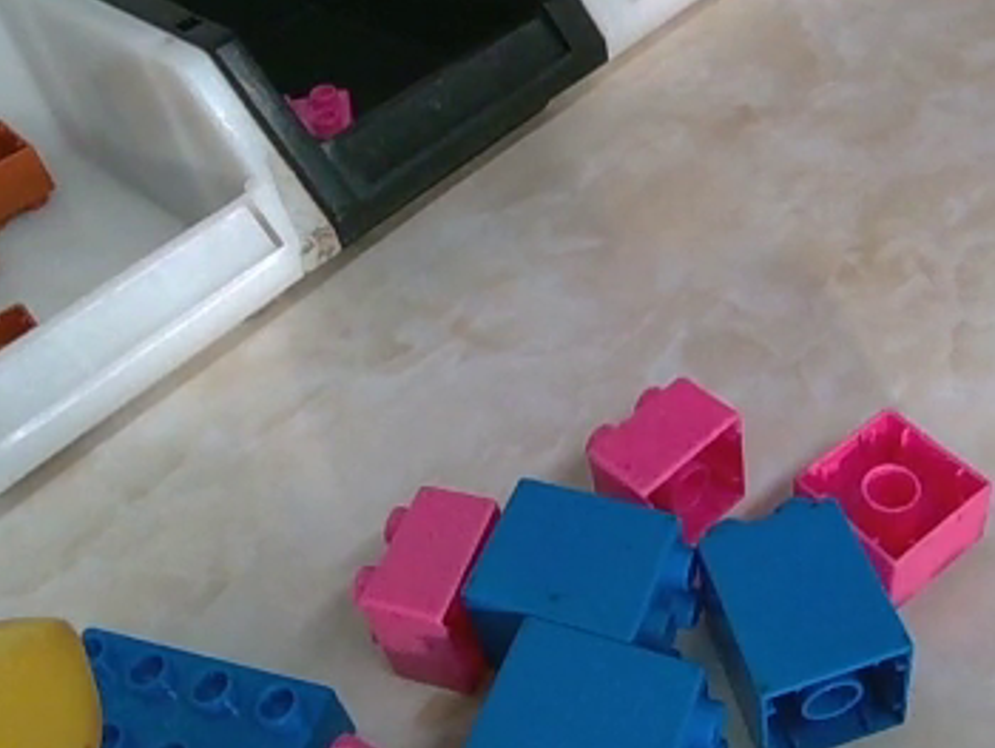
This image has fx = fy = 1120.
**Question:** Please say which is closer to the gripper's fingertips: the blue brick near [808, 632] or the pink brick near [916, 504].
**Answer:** The blue brick.

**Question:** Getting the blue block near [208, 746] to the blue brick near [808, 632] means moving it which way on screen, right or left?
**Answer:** Right.

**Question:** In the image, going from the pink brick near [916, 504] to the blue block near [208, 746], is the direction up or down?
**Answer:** Down.

